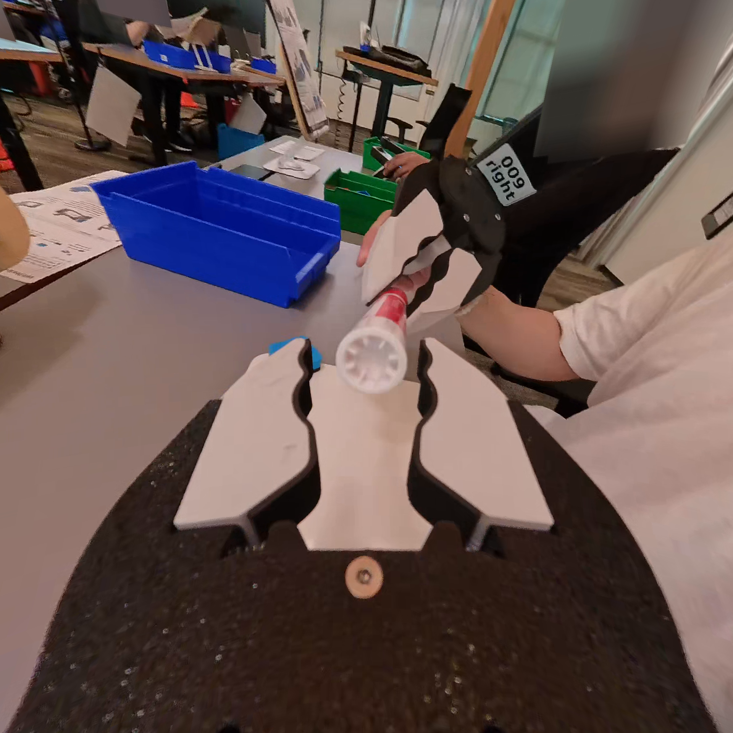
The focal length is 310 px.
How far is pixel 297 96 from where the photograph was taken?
919 mm

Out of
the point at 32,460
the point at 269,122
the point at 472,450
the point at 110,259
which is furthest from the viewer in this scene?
the point at 269,122

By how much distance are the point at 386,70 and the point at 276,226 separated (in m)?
2.39

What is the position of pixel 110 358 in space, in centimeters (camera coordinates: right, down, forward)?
(-28.3, -0.9, 34.0)

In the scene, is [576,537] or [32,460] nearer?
[576,537]

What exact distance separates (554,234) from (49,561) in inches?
46.92

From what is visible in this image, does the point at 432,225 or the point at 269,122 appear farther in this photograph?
the point at 269,122

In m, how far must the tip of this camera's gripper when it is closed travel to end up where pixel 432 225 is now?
0.11

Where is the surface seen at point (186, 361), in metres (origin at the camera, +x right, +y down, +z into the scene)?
(-0.211, -0.006, 0.359)

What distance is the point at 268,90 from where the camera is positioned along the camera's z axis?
3663 mm

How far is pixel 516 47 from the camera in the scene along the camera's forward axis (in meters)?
4.66

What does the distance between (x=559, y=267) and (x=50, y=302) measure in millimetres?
3842

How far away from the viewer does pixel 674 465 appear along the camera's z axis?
0.24 meters

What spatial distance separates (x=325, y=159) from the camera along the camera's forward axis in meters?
1.37

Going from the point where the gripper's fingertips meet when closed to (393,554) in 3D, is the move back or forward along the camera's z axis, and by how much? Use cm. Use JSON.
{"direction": "back", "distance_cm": 9.1}

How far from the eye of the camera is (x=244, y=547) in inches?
2.51

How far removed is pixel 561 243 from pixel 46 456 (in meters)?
1.21

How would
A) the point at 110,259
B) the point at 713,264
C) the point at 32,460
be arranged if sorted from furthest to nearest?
1. the point at 110,259
2. the point at 713,264
3. the point at 32,460

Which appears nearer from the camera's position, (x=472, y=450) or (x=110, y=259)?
(x=472, y=450)

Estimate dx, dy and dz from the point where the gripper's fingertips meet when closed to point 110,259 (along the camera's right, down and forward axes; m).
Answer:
(-0.390, -0.152, 0.326)

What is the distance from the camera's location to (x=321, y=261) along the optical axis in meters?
0.51

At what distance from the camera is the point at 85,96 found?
2.89 m

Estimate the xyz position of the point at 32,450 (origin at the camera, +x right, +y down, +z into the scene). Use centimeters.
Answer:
(-28.1, 7.1, 25.9)

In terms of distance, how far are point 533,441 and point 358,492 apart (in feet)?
0.78

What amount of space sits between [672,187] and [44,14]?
5482 millimetres

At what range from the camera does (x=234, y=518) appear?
0.06 metres

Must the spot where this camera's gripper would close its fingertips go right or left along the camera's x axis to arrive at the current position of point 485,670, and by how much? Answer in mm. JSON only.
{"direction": "right", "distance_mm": 16}
